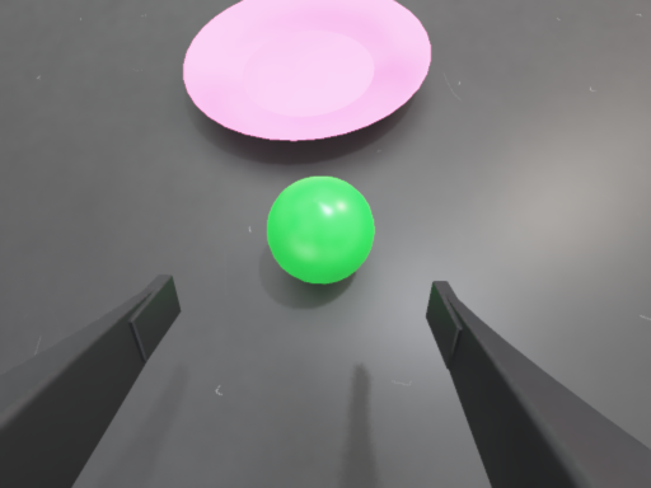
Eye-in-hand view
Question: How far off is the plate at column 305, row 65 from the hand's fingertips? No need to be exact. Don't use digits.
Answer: twenty-eight centimetres

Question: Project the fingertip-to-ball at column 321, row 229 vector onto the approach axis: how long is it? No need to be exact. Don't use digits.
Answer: five centimetres

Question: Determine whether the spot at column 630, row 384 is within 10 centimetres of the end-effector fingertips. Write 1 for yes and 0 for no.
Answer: 0

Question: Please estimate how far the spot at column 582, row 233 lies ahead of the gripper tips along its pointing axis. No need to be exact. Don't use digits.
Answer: ten centimetres

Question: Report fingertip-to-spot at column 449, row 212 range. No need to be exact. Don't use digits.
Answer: sixteen centimetres

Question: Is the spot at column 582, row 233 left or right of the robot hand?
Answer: right

